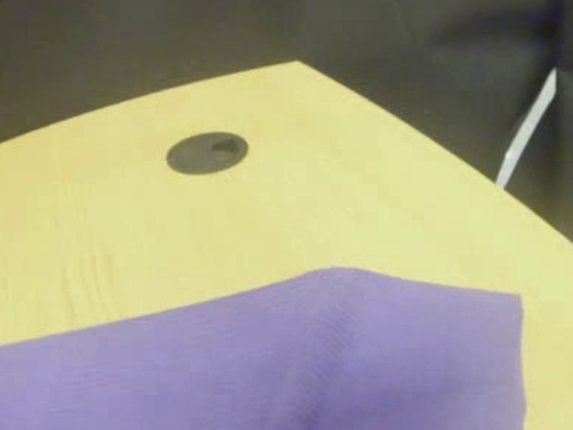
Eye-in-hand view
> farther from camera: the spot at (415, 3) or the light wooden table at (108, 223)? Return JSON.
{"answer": "spot at (415, 3)"}
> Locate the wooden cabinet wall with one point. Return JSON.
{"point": null}
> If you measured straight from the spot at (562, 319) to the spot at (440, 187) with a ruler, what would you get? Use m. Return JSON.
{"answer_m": 0.103}
